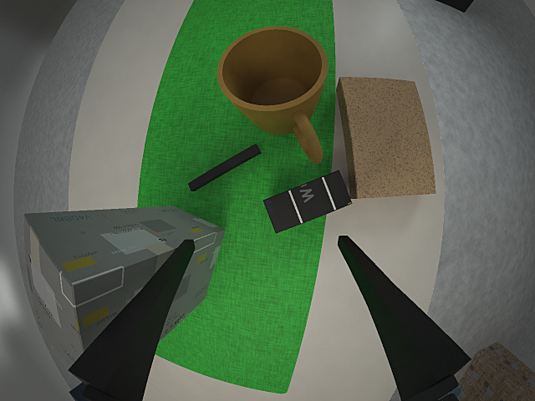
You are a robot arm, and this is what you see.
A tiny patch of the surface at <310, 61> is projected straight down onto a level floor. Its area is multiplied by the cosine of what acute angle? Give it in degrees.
85°

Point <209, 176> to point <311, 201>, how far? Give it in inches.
5 inches

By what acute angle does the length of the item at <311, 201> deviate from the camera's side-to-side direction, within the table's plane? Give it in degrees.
22°

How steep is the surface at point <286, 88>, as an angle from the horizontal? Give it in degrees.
0°

